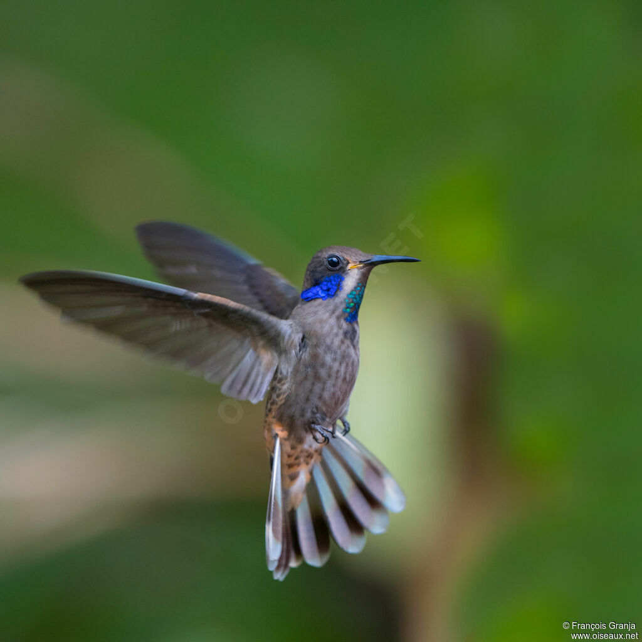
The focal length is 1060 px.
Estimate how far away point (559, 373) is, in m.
0.417
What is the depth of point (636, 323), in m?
0.413
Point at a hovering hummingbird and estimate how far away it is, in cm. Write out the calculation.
Position in the image: (258, 363)
Edge pixels: (139, 228), (386, 526)
Size in pixels = sqrt((386 - 139)**2 + (526 - 228)**2) = 387 px
Physical size ~ 10.5 cm
Depth = focal length * physical size / size in pixels = 1060 * 10.5 / 387 = 28.8 cm
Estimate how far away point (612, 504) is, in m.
0.402
